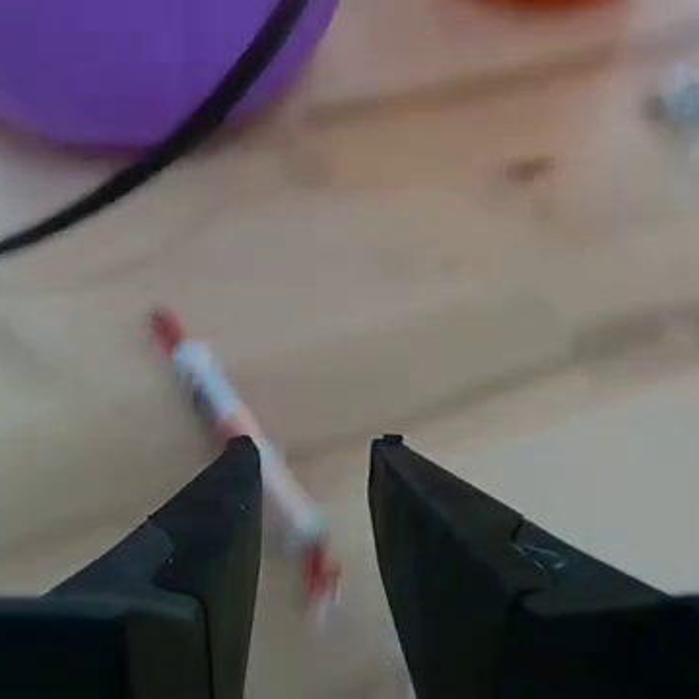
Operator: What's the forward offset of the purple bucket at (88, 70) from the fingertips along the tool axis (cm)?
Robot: 8.8
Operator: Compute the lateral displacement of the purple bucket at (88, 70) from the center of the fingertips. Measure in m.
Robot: 0.057 to the left
